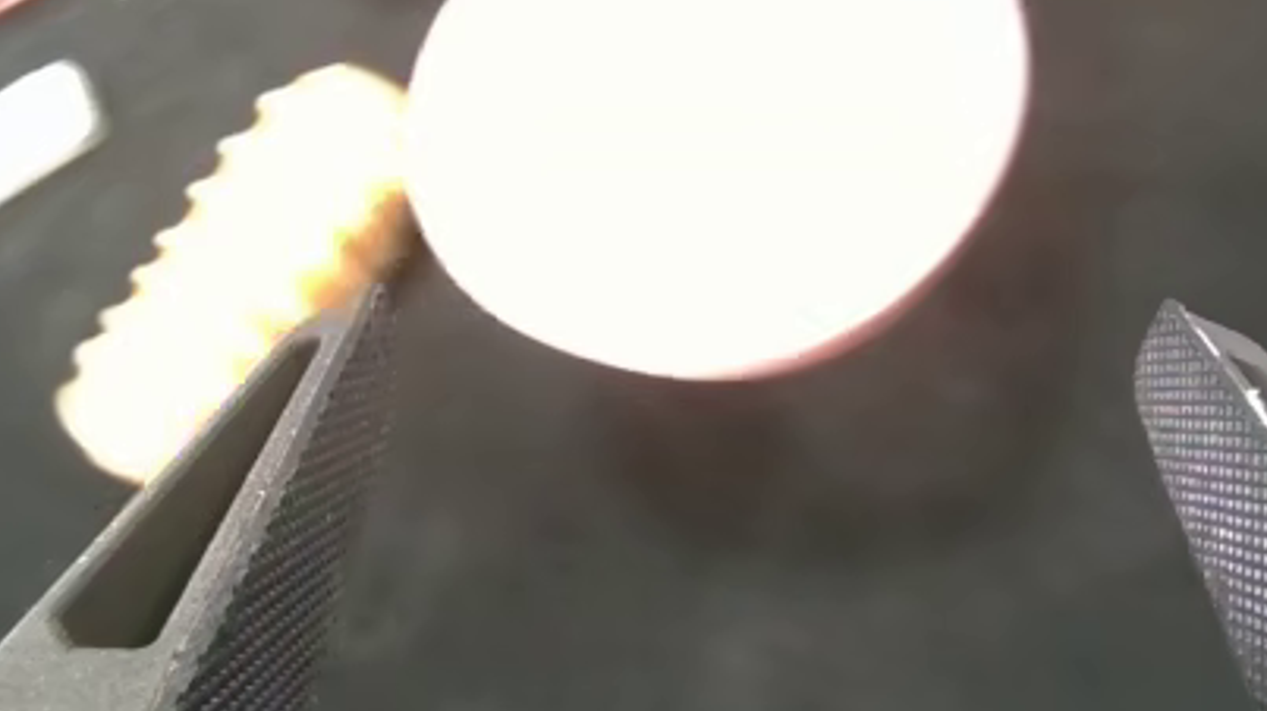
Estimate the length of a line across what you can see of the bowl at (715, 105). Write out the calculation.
Actual size ≈ 15.8 cm
Edge pixels: (410, 108), (1026, 108)
Apparent size = 1026 - 410 = 616 px
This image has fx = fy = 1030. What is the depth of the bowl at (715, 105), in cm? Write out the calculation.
Distance from the camera = focal length · actual size / apparent size = 1030 · 15.8 / 616 = 26.4 cm
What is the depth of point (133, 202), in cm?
38.2
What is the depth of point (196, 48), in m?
0.398
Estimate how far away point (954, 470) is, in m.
0.278
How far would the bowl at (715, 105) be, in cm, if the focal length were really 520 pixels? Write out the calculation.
Distance from the camera = focal length · actual size / apparent size = 520 · 15.8 / 616 = 13.3 cm
